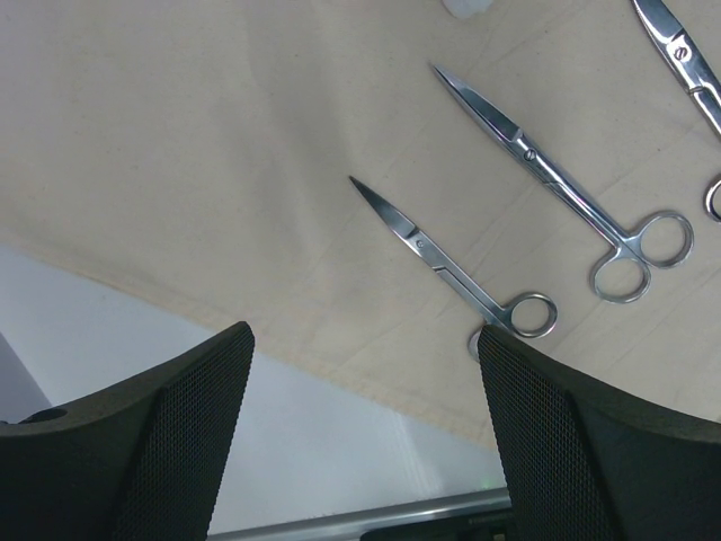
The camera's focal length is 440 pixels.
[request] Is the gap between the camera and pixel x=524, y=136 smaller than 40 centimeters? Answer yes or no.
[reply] yes
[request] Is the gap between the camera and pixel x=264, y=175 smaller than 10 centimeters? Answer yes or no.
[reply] no
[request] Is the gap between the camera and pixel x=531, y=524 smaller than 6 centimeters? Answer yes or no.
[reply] no
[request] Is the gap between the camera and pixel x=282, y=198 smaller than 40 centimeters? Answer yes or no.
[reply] yes
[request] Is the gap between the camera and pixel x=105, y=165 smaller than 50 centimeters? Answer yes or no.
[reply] yes
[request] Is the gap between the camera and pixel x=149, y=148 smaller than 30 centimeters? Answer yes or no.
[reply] yes
